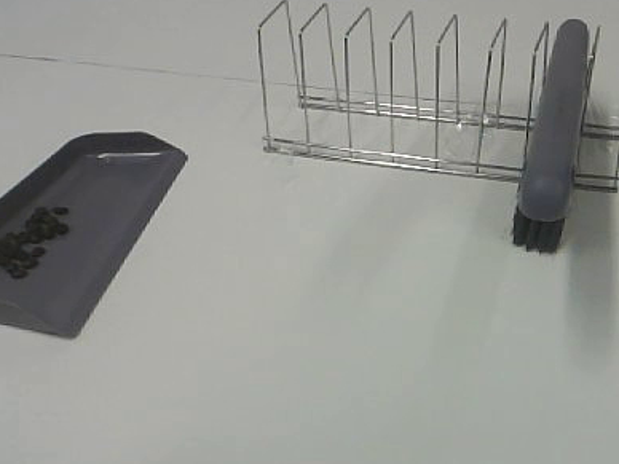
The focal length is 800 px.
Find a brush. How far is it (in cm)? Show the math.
Location: (554, 123)
Opposite edges: (532, 130), (577, 140)
Size in pixels = sqrt((577 - 532)**2 + (140 - 130)**2) = 46 px
Physical size ~ 3.0 cm
Distance from the camera = focal length * physical size / size in pixels = 800 * 3.0 / 46 = 52.2 cm
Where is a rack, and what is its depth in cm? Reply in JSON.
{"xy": [396, 93], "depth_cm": 74.3}
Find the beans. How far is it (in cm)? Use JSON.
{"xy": [18, 246], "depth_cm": 57.0}
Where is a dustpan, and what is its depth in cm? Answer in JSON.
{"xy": [93, 230], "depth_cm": 58.9}
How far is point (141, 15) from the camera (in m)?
0.855
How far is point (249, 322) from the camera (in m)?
0.523
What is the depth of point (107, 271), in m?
0.556
